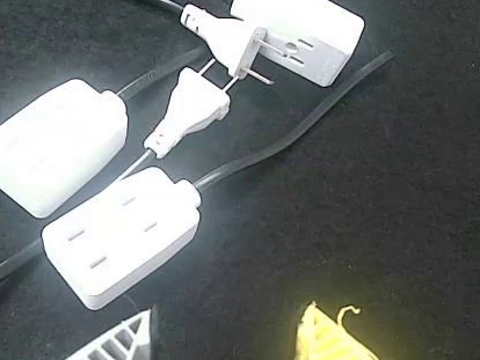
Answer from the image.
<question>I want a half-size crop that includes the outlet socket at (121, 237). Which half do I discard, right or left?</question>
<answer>Right.</answer>
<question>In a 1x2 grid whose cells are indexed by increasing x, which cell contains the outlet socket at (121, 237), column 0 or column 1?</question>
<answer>Column 0.</answer>
